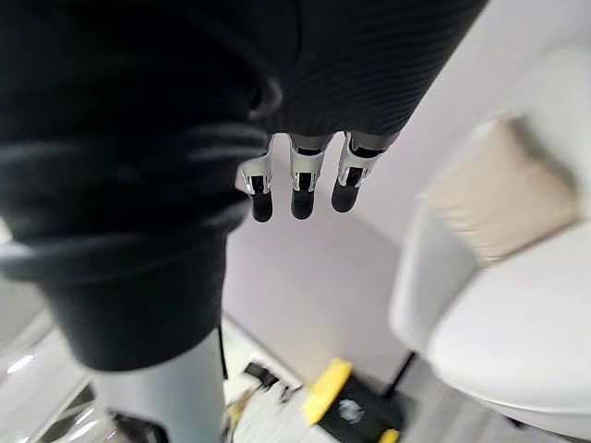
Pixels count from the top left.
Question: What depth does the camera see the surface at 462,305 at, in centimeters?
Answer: 86.0 cm.

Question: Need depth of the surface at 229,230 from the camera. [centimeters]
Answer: About 6.6 cm from the camera.

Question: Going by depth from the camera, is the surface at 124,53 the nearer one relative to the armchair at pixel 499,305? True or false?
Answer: true

